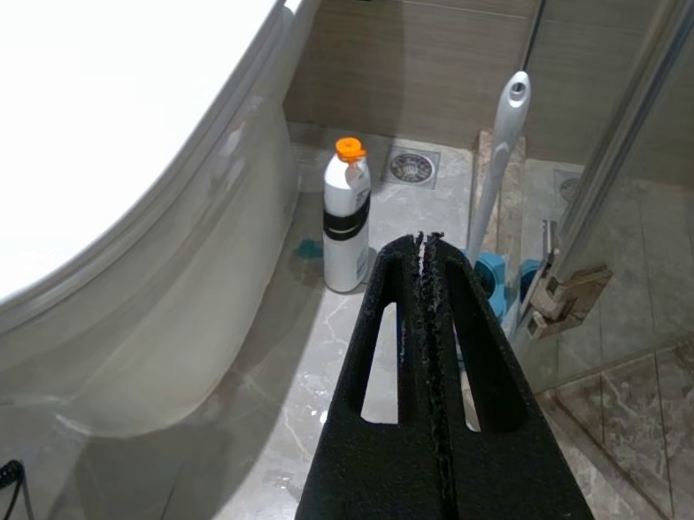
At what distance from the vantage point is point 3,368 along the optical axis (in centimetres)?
39.3

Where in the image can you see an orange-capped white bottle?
(346, 221)

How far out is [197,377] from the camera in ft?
2.326

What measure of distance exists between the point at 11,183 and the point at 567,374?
63.3cm

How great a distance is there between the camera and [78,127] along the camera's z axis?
1.458 ft

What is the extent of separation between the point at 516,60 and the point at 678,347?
19.76 inches

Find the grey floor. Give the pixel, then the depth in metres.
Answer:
(265,424), 0.728 metres

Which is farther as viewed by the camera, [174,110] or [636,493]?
[636,493]

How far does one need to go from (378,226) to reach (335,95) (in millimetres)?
261

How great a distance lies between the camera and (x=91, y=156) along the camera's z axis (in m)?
0.426

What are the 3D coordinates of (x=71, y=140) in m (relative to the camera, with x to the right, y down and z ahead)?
(-0.206, -0.090, 0.435)

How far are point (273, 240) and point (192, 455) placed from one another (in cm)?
30.2

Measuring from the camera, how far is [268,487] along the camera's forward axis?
0.676 m

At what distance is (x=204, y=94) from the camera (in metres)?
0.470

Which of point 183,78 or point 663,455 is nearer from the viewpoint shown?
point 183,78

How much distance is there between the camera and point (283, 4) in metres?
0.575

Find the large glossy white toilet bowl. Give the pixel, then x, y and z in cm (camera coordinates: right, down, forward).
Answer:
(176, 317), at (-17.8, 6.1, 59.9)

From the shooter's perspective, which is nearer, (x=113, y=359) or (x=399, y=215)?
(x=113, y=359)

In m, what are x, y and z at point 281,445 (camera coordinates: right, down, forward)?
(-0.082, 0.235, 0.714)

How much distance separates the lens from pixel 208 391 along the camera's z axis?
74.8cm
